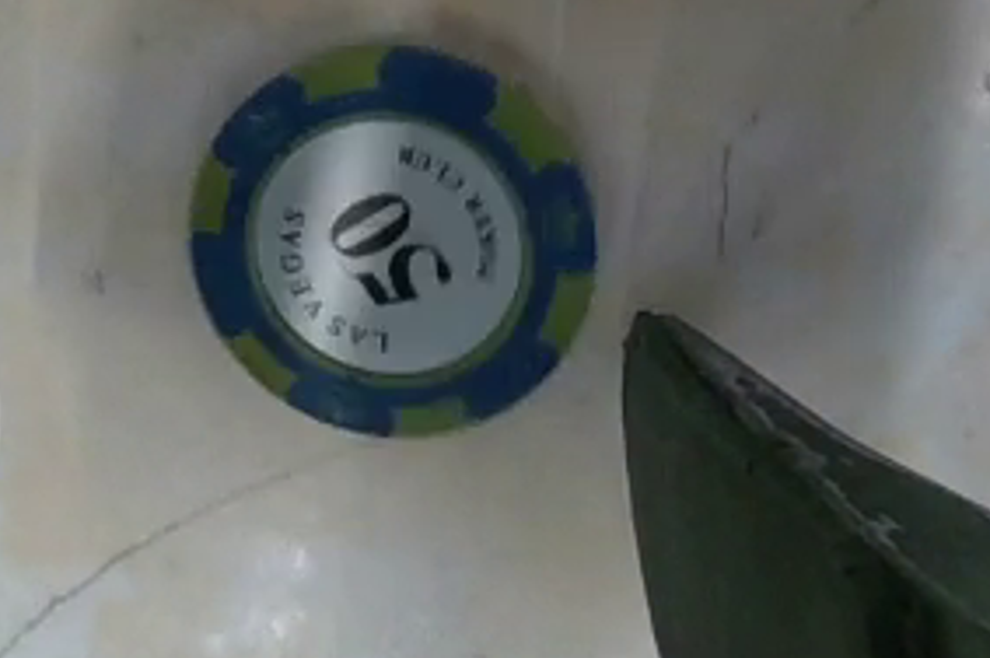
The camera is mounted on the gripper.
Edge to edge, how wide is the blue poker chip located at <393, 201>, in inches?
Around 1.6 in across.

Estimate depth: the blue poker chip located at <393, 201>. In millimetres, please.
149 mm from the camera.

